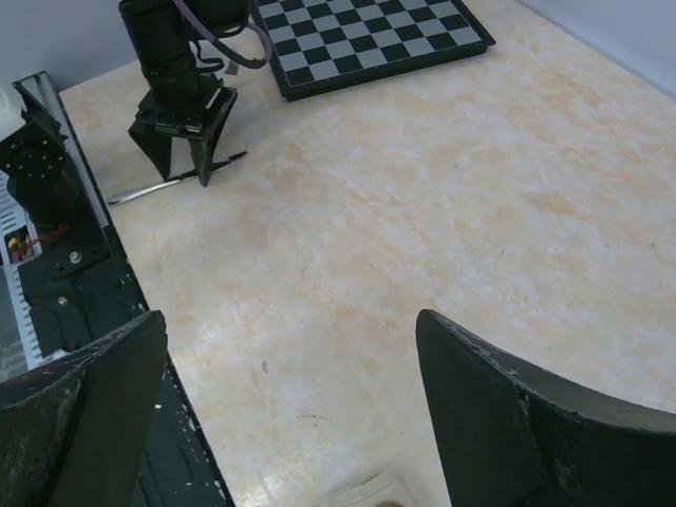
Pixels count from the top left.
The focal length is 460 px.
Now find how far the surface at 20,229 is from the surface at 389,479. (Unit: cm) 50.9 cm
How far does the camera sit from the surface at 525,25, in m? 0.720 m
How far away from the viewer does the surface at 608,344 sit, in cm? 45.3 cm
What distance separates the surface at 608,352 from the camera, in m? 0.450 m
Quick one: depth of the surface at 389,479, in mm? 370 mm
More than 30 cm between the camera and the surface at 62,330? yes
